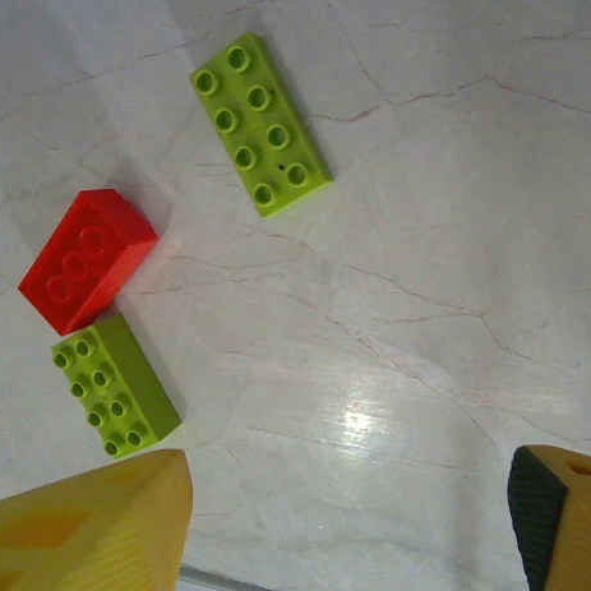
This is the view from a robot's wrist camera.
<question>You're looking through the wrist camera. How would you move to aim straight at the lime lego at (261, 121)?</question>
<answer>33 mm left and 44 mm up</answer>
<question>How far away is the red lego at (87, 261) from the hand's fingertips?</question>
<answer>173 mm</answer>
<question>Along the gripper's forward direction, how far do the fingertips have left to the lime lego at (261, 121)?</question>
<answer>132 mm</answer>
